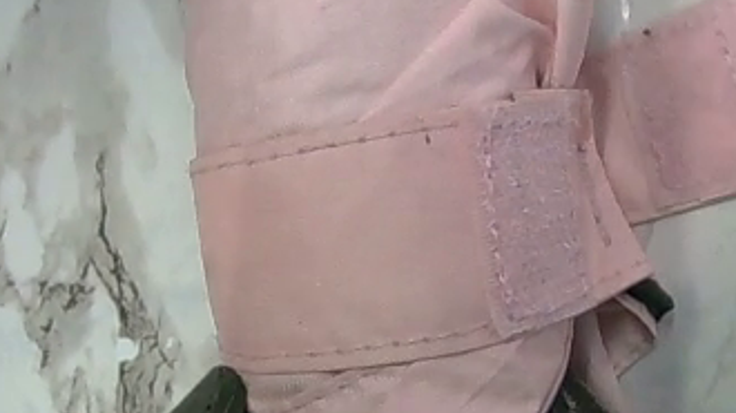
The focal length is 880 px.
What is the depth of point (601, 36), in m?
0.145
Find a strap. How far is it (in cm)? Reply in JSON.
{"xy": [473, 228], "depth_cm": 11.0}
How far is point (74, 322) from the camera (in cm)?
20.6
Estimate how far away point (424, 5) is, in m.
0.106
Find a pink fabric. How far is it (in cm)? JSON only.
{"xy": [424, 179], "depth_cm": 10.8}
